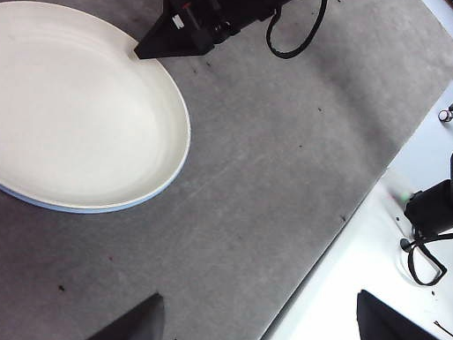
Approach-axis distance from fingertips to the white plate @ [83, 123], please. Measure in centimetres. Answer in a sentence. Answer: Only counting the approach direction, the white plate is forward of the fingertip plane by 26.5 centimeters.
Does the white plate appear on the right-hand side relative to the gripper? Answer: nope
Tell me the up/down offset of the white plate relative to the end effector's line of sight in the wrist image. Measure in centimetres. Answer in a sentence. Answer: From the hand camera's perspective, the white plate is offset from the gripper centerline by 1.4 centimeters up.
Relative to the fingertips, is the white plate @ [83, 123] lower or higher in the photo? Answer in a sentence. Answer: The white plate @ [83, 123] is higher in the photo.
